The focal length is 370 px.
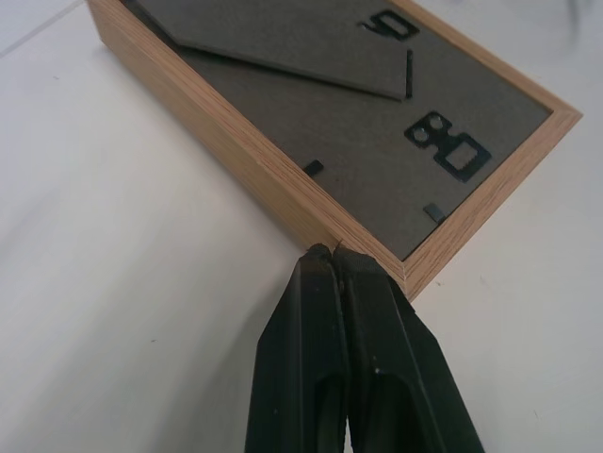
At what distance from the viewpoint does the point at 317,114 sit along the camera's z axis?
0.131m

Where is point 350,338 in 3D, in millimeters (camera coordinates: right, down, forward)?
(8, 19, 63)

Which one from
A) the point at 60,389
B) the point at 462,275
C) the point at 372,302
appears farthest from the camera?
the point at 462,275

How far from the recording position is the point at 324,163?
12.1 centimetres

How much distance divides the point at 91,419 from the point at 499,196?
0.476 feet

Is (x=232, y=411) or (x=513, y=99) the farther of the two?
(x=513, y=99)

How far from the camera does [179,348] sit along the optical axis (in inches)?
4.53

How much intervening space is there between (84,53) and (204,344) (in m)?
0.152

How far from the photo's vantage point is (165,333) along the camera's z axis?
0.383 feet

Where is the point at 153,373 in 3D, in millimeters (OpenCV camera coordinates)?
(-45, 44, 111)

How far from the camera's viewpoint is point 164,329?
117 mm

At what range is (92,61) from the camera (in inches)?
6.75

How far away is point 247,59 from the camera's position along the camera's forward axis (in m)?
0.135

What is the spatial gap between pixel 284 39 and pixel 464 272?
11.3cm

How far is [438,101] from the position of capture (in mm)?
144

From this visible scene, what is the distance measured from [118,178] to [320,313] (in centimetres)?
11.2

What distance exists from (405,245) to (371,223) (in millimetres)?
12

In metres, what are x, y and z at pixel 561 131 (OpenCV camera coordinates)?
(0.102, -0.038, 0.144)

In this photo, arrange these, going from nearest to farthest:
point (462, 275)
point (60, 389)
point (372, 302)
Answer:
point (372, 302), point (60, 389), point (462, 275)

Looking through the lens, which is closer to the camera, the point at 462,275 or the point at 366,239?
the point at 366,239

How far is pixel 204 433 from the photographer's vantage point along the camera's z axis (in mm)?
105

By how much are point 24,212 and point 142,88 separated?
0.073 m

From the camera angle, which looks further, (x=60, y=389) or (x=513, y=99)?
(x=513, y=99)
